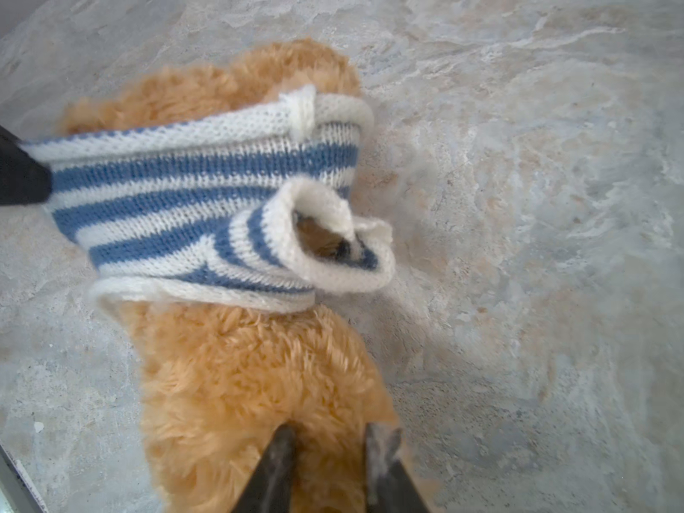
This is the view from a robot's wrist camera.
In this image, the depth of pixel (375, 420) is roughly 0.095 meters.
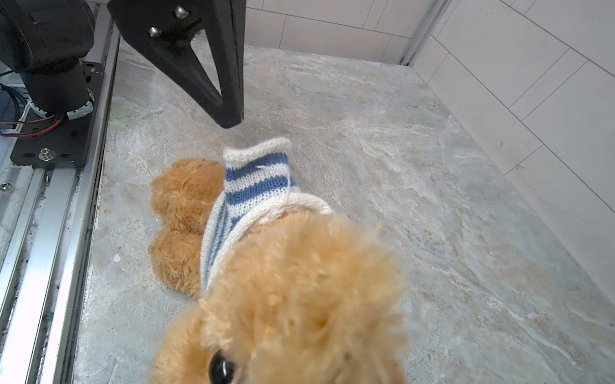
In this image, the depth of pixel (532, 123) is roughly 0.591 meters.
